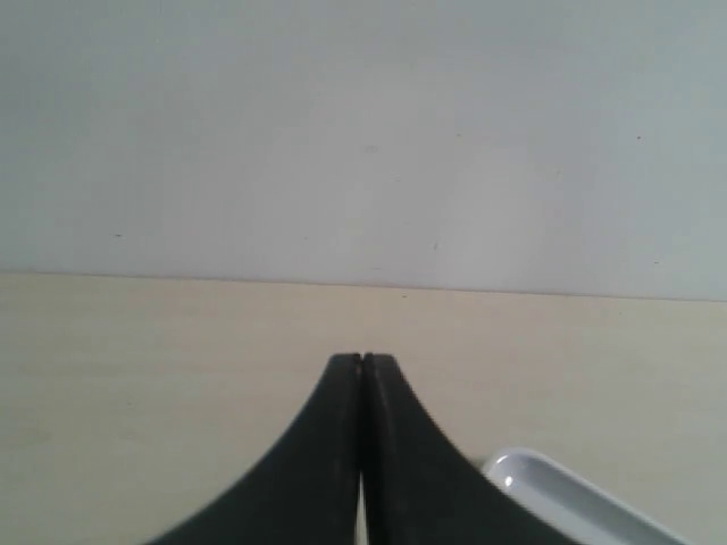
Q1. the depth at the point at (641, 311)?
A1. approx. 56.0 cm

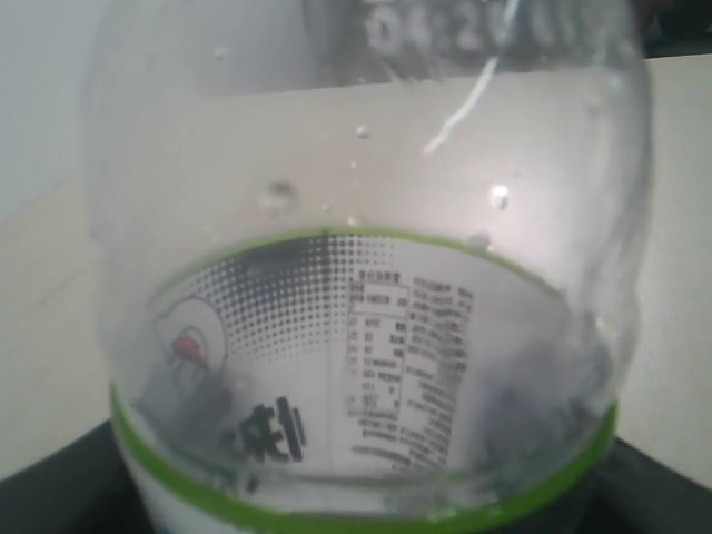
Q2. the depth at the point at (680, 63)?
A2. approx. 59.1 cm

